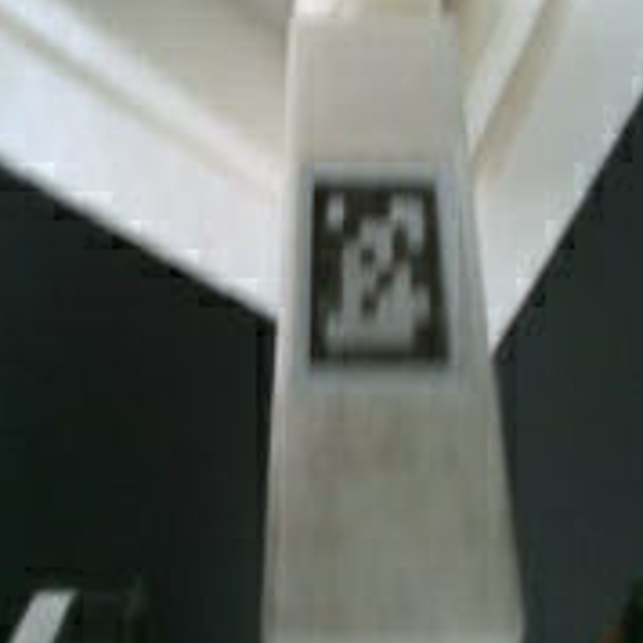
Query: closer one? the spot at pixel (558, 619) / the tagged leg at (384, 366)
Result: The tagged leg at (384, 366) sits closer.
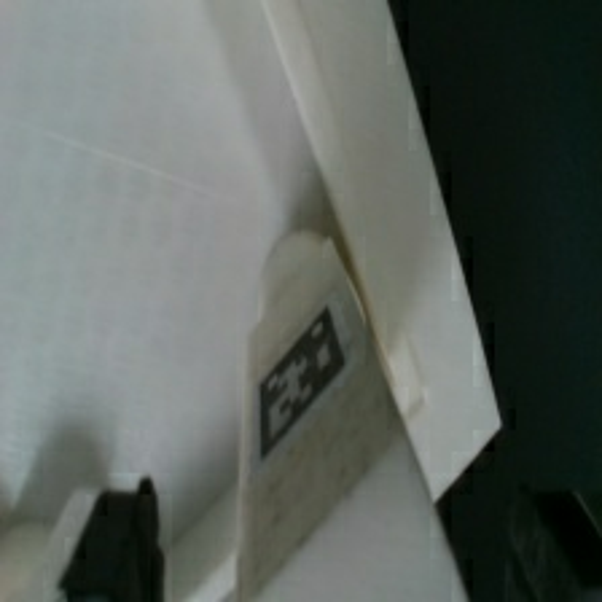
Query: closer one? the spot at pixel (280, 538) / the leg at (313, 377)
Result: The spot at pixel (280, 538) sits closer.
